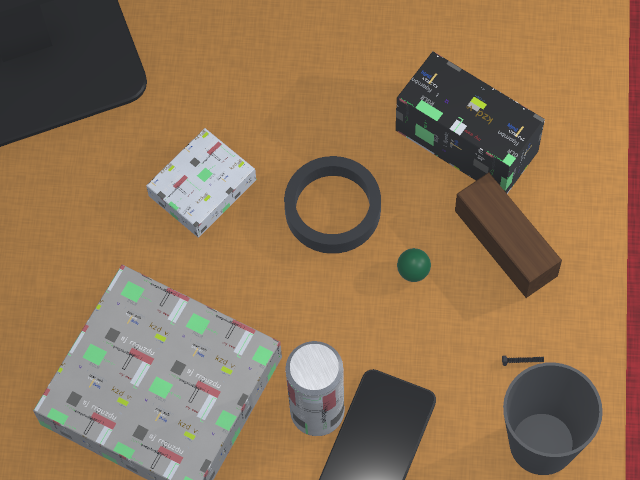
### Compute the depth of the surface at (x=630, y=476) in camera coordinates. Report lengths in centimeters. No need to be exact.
275

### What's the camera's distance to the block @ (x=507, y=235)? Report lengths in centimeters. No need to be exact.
186

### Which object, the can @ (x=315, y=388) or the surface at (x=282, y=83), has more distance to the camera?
surface at (x=282, y=83)

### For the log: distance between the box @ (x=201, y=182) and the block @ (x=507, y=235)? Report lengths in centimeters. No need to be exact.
32

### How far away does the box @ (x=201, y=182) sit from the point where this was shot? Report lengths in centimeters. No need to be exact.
191

